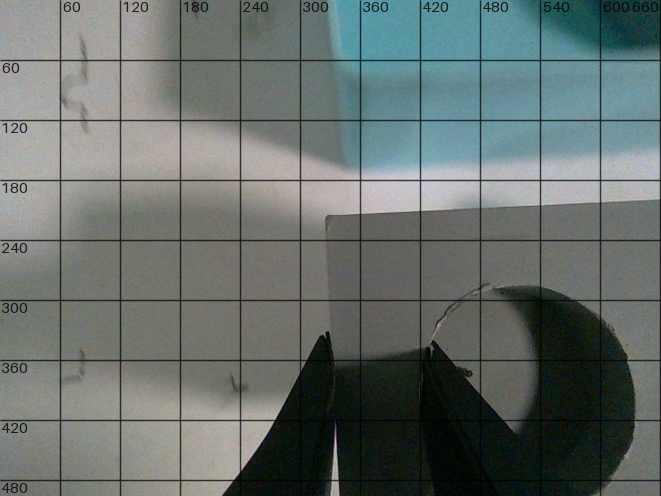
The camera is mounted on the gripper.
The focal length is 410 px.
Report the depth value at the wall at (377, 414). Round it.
4 in
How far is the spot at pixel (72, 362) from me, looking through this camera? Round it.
9 in
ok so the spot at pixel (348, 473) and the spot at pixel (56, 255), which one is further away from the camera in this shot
the spot at pixel (56, 255)
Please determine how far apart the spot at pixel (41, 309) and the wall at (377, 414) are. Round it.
9 in
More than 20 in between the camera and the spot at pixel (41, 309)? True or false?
false
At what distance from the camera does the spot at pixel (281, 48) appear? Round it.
11 in
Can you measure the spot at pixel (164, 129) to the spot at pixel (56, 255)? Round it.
4 in
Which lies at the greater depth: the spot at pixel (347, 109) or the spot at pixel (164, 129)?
the spot at pixel (164, 129)
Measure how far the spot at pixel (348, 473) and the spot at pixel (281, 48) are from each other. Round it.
11 in
